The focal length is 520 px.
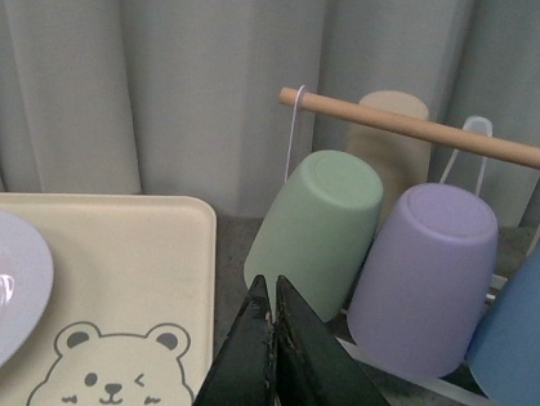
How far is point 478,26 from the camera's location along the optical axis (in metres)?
0.48

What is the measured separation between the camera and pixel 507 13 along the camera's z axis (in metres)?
0.46

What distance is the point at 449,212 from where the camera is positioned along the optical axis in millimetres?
291

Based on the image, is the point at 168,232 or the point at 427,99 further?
the point at 168,232

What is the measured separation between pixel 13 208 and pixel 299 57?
0.33 m

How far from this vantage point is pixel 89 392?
35.8 centimetres

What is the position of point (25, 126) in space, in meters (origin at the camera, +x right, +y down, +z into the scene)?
(-0.237, -0.073, 0.471)

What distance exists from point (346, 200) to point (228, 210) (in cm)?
24.4

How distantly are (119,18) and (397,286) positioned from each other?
11.59 inches

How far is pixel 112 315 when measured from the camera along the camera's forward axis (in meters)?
0.41

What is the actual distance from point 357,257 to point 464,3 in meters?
0.24

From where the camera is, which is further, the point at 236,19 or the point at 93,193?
the point at 93,193

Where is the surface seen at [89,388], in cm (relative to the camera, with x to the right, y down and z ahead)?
(-12.9, 13.2, 36.0)

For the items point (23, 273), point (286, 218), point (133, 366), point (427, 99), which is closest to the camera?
point (286, 218)

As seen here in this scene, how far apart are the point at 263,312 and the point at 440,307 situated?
231 millimetres

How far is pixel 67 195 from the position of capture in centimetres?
51.5

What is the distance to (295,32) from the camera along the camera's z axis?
1.387 feet

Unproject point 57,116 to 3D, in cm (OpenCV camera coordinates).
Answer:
(-19.3, -7.8, 44.4)

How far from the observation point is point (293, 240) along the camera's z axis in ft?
1.06

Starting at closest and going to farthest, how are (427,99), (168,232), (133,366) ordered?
(133,366)
(427,99)
(168,232)

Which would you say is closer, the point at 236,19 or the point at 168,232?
the point at 236,19

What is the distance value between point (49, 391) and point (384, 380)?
0.792ft

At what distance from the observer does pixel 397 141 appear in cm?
38.2
